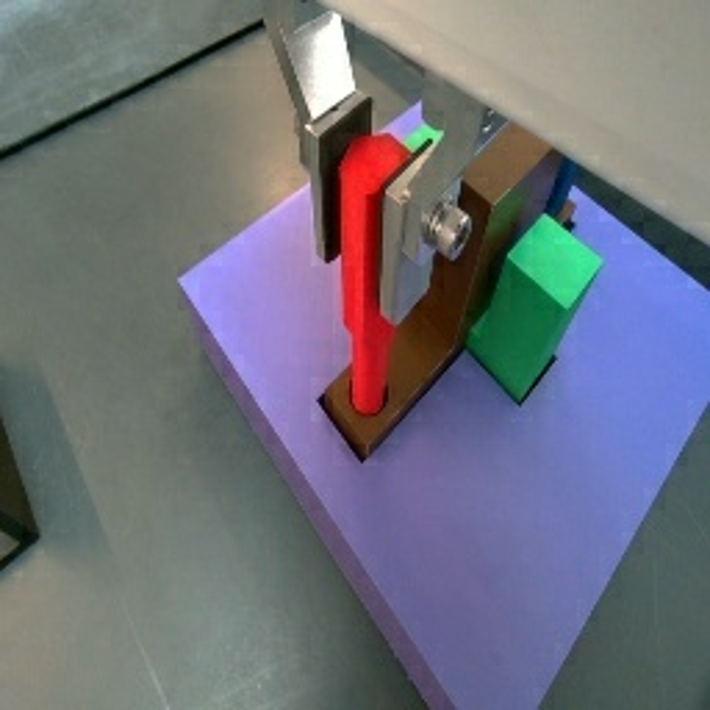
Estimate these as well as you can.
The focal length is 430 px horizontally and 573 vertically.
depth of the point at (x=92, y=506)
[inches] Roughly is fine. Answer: 10 inches
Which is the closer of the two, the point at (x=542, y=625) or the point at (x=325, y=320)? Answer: The point at (x=542, y=625)
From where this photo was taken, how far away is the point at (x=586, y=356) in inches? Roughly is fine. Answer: 9 inches
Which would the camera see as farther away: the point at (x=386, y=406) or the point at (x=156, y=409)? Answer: The point at (x=156, y=409)
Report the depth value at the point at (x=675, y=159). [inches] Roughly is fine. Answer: 2 inches
